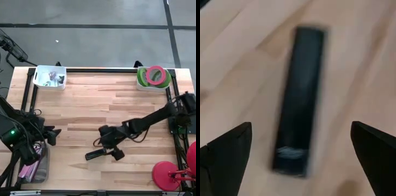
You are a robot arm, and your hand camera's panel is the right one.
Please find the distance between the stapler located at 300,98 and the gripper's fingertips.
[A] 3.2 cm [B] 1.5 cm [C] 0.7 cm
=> [A] 3.2 cm
